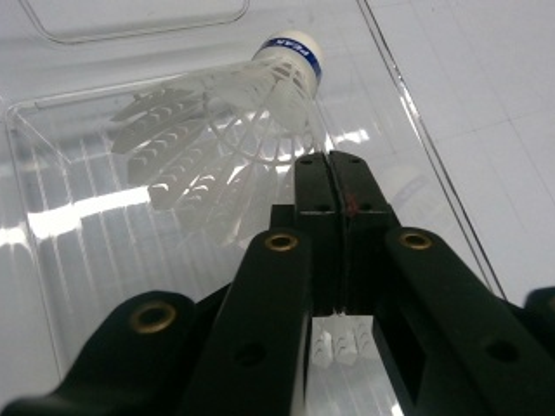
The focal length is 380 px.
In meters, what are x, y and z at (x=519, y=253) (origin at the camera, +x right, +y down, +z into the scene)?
(0.142, 0.027, 0.209)

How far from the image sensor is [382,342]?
0.269 ft

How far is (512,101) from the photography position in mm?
241

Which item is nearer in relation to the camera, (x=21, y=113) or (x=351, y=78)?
(x=21, y=113)

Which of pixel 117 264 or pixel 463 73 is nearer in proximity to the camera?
pixel 117 264

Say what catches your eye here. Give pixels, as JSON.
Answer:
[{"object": "shuttlecock", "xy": [226, 122]}]

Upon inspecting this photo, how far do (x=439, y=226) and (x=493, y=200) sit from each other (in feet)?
0.14

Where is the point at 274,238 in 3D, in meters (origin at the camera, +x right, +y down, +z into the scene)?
(0.000, 0.007, 0.082)

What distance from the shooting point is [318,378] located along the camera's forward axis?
6.82 inches

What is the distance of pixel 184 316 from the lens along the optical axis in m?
0.06

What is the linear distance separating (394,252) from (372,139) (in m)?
0.15

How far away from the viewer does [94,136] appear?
0.19m

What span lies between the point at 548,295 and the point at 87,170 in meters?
0.19

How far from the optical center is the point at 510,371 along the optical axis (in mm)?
47

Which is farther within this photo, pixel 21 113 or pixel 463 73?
pixel 463 73

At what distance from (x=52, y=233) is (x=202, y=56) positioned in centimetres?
12.0

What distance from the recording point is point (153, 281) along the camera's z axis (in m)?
0.18

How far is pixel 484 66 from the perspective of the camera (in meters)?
0.25
